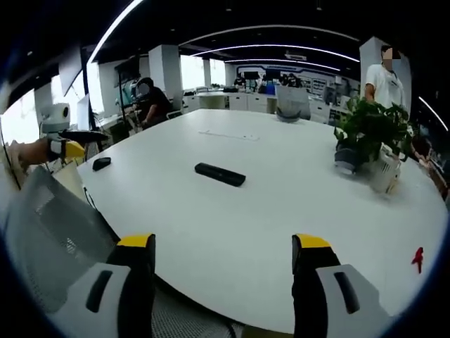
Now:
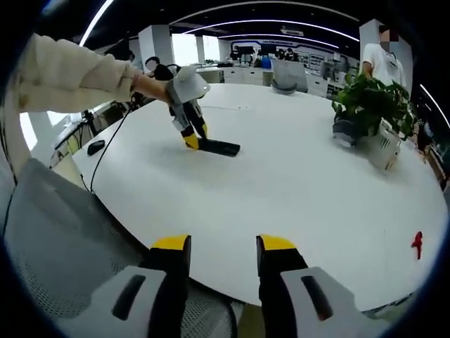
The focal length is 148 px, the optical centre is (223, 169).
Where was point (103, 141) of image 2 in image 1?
[109, 159]
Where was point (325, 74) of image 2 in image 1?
[328, 99]
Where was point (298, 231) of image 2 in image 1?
hidden
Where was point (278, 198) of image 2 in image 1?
[281, 229]
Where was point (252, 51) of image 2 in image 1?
[257, 77]
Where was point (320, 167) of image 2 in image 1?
[322, 196]
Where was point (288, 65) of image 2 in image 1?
[292, 92]
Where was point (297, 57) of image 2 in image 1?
[300, 82]
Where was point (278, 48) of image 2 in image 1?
[282, 73]
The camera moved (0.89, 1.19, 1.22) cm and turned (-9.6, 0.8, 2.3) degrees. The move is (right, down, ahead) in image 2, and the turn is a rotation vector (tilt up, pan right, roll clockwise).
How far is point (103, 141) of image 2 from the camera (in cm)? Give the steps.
Same point in image 1: (109, 159)
Lens distortion: too large to triangulate
Depth ≈ 47.5 cm
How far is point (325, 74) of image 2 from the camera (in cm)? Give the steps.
Same point in image 1: (328, 99)
Lens distortion: too large to triangulate
Depth ≈ 184.7 cm
